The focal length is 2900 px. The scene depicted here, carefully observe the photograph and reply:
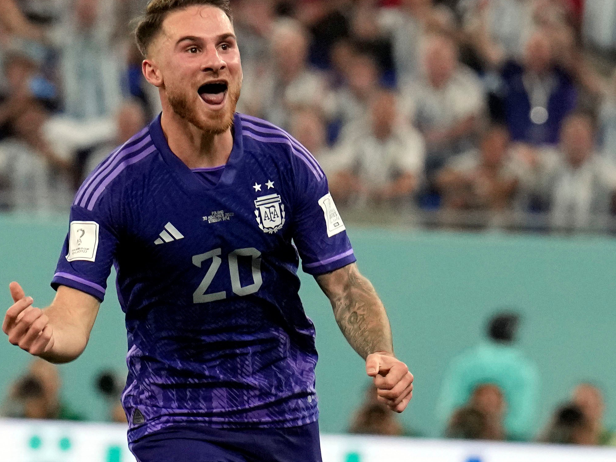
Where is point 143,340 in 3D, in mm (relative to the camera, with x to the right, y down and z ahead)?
(-506, 336, 8929)

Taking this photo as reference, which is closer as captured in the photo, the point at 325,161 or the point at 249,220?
the point at 249,220

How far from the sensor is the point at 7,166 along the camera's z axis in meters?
20.0

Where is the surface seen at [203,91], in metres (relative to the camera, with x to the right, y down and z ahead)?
(-0.31, -0.42, 8.72)

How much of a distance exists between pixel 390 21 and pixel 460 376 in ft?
11.0

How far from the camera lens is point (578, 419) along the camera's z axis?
1795 centimetres

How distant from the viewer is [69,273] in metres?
8.65

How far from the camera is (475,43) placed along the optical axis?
20543 millimetres

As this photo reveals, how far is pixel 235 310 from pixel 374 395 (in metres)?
9.24

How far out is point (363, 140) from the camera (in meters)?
19.3

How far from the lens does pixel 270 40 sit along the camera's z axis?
67.9ft

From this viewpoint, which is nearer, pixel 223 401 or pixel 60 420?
pixel 223 401

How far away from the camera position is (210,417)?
28.8 feet

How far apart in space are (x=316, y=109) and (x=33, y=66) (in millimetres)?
2460

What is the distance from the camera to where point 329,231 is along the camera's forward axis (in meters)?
9.10

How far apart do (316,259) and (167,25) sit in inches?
34.3

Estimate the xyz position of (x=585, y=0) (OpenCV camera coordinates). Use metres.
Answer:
(2.07, -1.72, 21.63)

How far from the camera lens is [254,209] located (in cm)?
881

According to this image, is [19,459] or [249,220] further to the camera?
[19,459]

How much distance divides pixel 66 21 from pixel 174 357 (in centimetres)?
1321

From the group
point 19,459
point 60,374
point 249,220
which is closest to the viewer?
point 249,220

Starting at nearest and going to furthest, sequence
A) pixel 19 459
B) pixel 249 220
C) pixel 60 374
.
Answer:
pixel 249 220, pixel 19 459, pixel 60 374

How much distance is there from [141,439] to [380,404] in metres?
8.47
